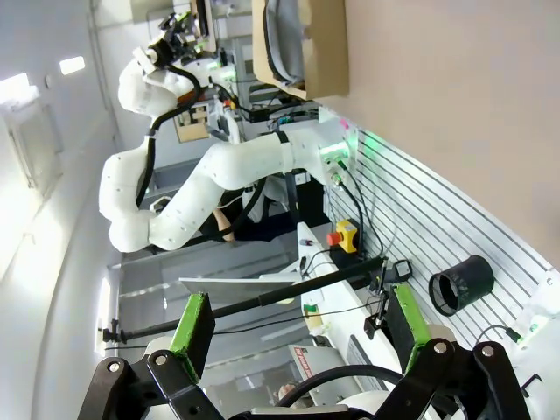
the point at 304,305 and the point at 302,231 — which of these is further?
the point at 304,305

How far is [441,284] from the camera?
509mm

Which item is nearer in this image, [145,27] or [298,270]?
[298,270]

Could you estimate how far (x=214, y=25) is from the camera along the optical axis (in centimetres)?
185.0

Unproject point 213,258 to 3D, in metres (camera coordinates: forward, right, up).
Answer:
(3.834, -0.815, -0.509)

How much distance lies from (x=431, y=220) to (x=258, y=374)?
2.494 m

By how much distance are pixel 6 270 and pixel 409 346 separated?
2452 mm

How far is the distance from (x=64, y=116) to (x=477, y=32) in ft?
13.201

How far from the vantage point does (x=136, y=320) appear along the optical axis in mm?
3019

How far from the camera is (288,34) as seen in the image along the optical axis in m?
0.540

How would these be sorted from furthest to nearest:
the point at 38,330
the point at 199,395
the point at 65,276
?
1. the point at 65,276
2. the point at 38,330
3. the point at 199,395

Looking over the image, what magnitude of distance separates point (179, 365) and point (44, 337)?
2.570m

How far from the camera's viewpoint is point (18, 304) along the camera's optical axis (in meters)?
1.619

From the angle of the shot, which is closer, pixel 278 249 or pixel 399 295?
pixel 399 295

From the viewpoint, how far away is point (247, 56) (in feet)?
6.768

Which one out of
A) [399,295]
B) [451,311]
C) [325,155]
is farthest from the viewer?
[325,155]

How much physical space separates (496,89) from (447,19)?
0.327ft

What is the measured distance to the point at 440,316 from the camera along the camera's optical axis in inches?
24.73

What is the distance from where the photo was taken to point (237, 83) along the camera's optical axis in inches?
83.47

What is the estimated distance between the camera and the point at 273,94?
8.237 feet

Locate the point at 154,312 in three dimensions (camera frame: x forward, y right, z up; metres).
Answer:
(3.138, -1.352, -1.028)

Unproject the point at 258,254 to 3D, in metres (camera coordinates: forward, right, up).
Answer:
(3.907, -0.269, -0.458)

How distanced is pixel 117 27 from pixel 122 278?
4391 millimetres
